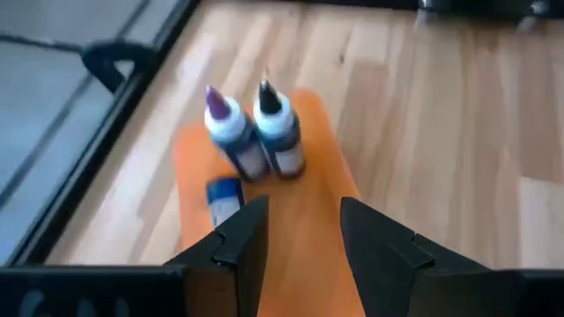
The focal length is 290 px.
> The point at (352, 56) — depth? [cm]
33.3cm.
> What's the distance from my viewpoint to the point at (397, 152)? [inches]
10.7in.
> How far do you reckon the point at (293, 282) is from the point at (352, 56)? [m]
0.254m.
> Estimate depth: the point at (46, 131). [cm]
157.9cm.
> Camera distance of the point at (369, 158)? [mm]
273mm.
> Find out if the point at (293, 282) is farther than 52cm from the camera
No.
